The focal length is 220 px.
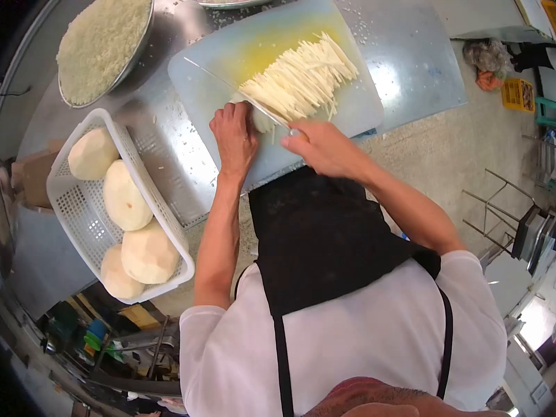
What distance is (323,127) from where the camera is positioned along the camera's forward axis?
0.29 m

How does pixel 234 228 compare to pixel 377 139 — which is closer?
pixel 234 228

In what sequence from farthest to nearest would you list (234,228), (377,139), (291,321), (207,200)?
(377,139) > (207,200) > (234,228) > (291,321)

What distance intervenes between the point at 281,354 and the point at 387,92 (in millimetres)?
551

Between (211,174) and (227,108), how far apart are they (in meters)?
0.17

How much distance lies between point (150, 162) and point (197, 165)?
12.7cm

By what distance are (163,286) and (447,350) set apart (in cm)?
56.4

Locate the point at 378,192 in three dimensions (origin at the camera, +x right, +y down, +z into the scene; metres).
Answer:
(0.147, -0.024, 0.291)

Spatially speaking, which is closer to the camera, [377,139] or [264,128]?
[264,128]

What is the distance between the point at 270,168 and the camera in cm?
45.6

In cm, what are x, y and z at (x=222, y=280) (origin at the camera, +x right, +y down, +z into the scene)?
(-10.6, 13.2, 37.4)

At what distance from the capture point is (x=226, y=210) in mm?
380

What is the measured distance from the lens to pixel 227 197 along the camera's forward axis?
0.38 metres

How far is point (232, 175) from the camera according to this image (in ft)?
1.22

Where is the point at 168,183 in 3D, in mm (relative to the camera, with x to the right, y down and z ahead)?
(-269, -59, 474)

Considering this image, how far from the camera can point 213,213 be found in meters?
0.38

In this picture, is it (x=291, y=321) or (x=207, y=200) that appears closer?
(x=291, y=321)

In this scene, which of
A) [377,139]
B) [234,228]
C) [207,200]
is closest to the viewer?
[234,228]

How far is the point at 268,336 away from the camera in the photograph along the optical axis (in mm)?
183

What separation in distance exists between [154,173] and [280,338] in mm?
464

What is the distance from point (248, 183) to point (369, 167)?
0.27 meters

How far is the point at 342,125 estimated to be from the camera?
42.0cm

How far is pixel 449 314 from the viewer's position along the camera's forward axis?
150mm
